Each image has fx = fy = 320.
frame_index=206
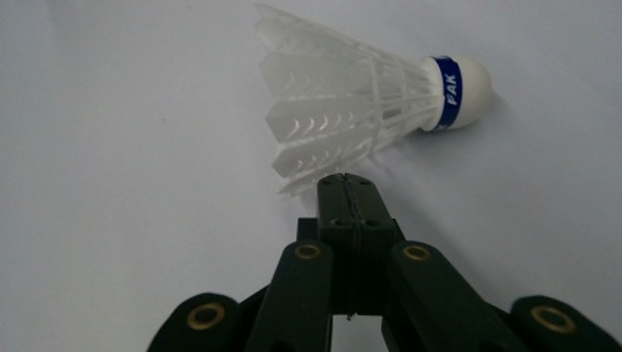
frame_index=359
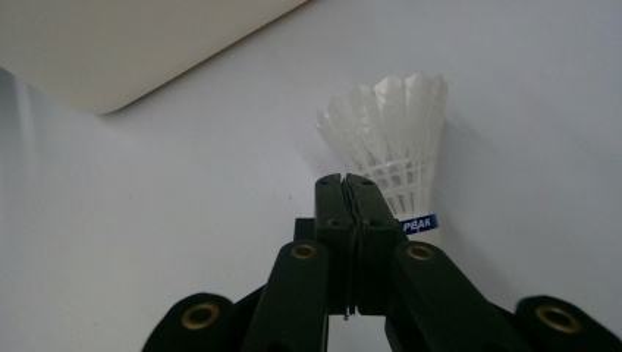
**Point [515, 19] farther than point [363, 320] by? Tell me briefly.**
About 5.1 centimetres.

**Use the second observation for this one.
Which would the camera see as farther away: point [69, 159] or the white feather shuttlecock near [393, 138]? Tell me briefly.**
Farther: point [69, 159]

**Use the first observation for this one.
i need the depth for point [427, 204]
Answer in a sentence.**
It's roughly 11.4 centimetres from the lens.

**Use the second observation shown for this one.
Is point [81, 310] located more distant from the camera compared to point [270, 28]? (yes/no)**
no

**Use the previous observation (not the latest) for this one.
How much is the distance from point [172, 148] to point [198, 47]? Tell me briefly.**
Roughly 5.9 centimetres.

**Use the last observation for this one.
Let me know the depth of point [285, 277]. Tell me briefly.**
Close to 6.1 centimetres.

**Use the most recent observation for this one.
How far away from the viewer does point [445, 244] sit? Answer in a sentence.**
That's 15.3 centimetres.

